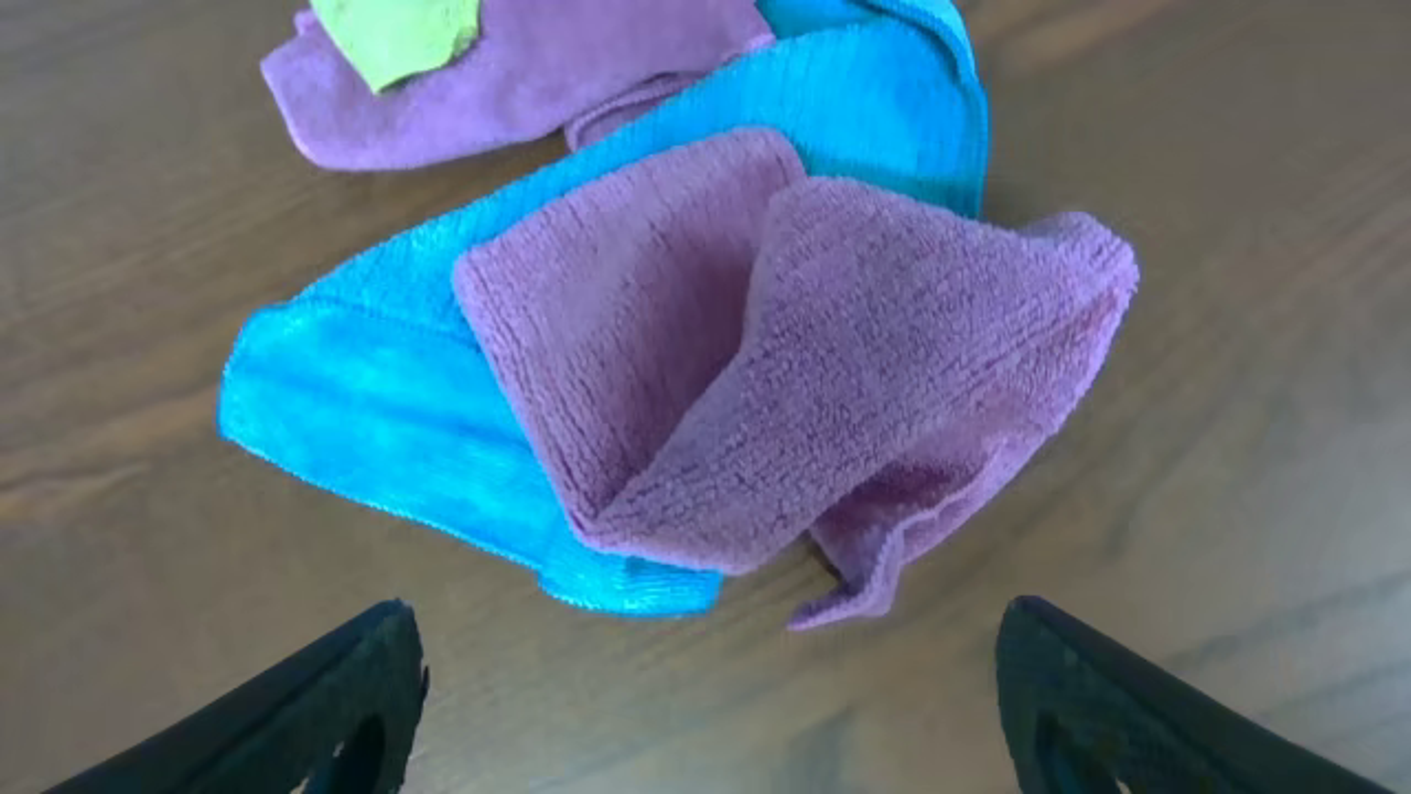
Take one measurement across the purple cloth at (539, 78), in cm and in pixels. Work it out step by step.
Real size ≈ 17.3 cm
Edges: (273, 95), (716, 68)
Size in the image = sqrt((716 - 273)^2 + (95 - 68)^2) = 444 px
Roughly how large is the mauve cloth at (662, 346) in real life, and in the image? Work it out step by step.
Real size ≈ 19.7 cm
Edges: (458, 292), (1037, 447)
Size in the image = sqrt((1037 - 458)^2 + (447 - 292)^2) = 599 px
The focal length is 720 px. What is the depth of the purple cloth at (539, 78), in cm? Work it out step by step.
Distance = focal length * real size / size in the image = 720 * 17.3 / 444 = 28.1 cm
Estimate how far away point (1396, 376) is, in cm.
25.5
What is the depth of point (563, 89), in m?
0.268
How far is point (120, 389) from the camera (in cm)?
26.5
